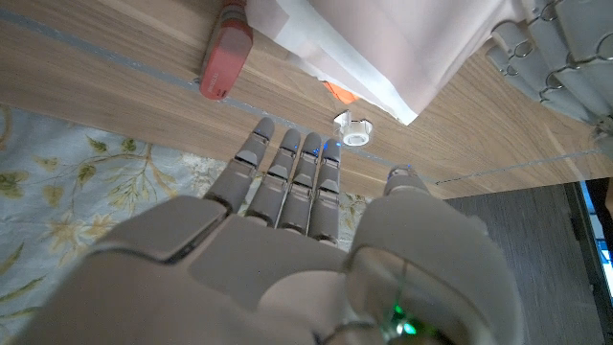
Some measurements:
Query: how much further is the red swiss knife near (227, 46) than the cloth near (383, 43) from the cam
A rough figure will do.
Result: Approx. 27 millimeters
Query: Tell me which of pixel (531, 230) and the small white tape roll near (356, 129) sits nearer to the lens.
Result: The small white tape roll near (356, 129)
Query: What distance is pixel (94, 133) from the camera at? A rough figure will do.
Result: Approx. 425 millimeters
